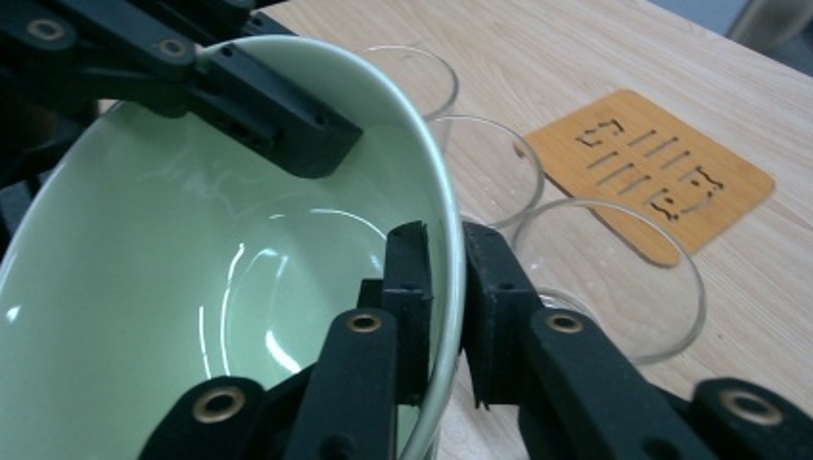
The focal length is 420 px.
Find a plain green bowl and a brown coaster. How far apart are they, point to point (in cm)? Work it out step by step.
Plain green bowl: at (190, 259), depth ≈ 16.4 cm
Brown coaster: at (626, 156), depth ≈ 31.8 cm
Offset across the image ≈ 26.4 cm
Depth offset = 31.8 − 16.4 = 15.4 cm
Distance = √(offset across the image² + depth offset²) = √(26.4² + 15.4²) = 30.6 cm
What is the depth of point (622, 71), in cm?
38.9
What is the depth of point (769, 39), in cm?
143.6
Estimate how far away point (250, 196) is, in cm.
16.7
